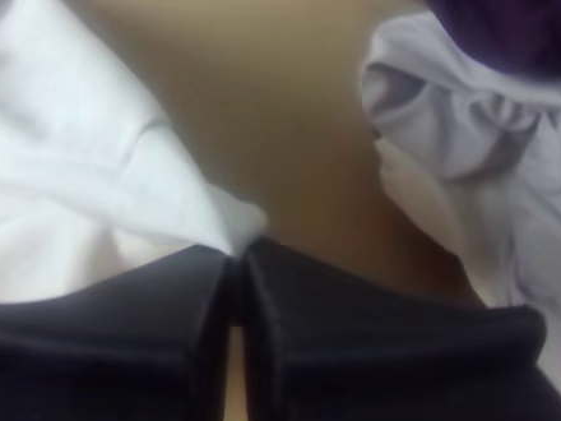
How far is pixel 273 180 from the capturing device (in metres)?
0.29

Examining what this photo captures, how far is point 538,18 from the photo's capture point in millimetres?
140

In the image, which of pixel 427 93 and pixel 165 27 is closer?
pixel 427 93

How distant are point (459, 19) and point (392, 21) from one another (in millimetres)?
63

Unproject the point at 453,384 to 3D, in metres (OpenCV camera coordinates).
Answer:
(0.019, 0.020, 0.044)

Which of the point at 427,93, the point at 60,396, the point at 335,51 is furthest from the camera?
the point at 335,51

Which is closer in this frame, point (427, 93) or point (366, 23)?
point (427, 93)

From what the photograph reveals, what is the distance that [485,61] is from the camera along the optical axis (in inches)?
6.49

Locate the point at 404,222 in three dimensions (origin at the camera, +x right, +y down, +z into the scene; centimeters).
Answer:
(8.5, 1.0, 29.3)

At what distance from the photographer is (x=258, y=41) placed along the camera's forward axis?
1.098 feet

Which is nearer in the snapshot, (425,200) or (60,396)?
(60,396)

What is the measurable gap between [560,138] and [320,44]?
227 millimetres

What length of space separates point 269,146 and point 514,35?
7.27 inches

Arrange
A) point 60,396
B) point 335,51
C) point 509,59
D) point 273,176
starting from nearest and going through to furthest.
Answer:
point 60,396 < point 509,59 < point 273,176 < point 335,51

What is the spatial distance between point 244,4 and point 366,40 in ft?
0.37

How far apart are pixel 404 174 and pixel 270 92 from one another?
0.13m

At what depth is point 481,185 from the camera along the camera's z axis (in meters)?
0.23

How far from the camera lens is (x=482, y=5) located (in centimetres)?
15.6

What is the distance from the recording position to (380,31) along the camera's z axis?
0.22 metres

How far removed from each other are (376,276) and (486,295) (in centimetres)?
7.7

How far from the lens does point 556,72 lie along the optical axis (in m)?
0.15

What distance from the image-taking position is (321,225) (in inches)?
11.15

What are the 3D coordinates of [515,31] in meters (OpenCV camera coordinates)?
(0.097, -0.067, 0.147)
